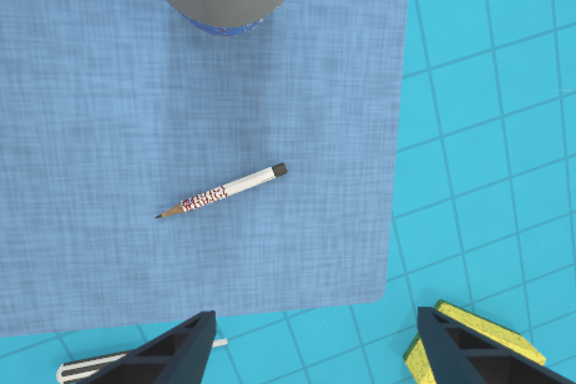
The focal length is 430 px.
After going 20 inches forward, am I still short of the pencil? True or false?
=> false
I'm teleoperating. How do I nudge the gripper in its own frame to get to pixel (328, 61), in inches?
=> The fingertips need to go 0.4 inches right, 3.8 inches up and 7.5 inches forward.
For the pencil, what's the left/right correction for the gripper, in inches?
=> Probably 2.5 inches left.
